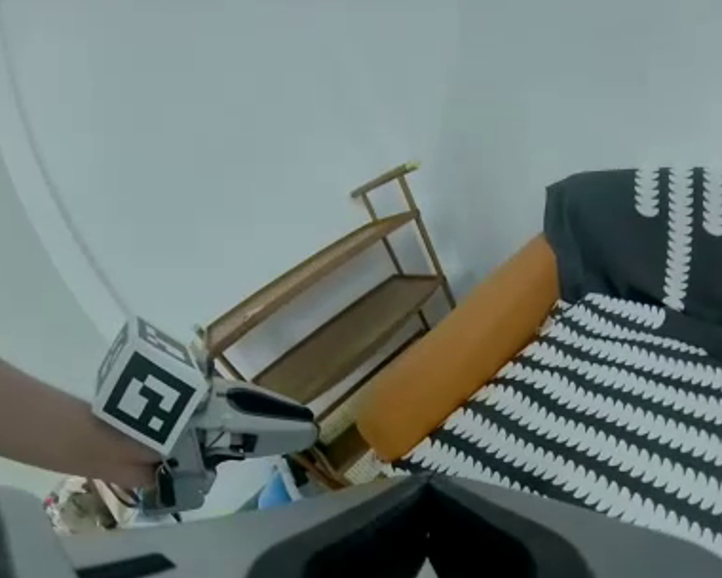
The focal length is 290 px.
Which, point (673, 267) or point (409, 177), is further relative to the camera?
point (409, 177)

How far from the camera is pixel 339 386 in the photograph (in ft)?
3.472

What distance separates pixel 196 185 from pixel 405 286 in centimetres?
74.8

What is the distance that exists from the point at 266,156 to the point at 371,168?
0.380 m

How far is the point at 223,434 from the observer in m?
0.220

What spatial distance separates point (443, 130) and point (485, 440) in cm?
82.6

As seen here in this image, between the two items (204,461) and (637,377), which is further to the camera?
(637,377)

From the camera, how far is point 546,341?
0.461 m

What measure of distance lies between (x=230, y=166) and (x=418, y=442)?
3.122ft

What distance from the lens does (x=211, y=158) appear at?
0.879 metres

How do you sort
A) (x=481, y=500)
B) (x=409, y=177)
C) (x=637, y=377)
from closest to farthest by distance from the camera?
1. (x=481, y=500)
2. (x=637, y=377)
3. (x=409, y=177)

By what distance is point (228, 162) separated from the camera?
0.902m

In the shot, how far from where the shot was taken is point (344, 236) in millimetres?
1070

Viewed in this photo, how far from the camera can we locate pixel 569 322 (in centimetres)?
47.1

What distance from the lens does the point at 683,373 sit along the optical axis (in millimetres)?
265

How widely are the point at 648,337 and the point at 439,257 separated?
0.798m

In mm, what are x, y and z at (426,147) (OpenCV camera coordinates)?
(192, -461, 883)

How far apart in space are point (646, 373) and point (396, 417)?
0.432 meters

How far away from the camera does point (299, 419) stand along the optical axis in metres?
0.282

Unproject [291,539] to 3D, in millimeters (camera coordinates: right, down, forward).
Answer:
(-21, 60, 56)

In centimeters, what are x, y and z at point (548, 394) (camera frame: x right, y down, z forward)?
(30.0, 16.8, 37.8)

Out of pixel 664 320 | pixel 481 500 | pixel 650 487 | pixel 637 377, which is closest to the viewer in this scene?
pixel 481 500

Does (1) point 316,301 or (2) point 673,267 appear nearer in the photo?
(2) point 673,267
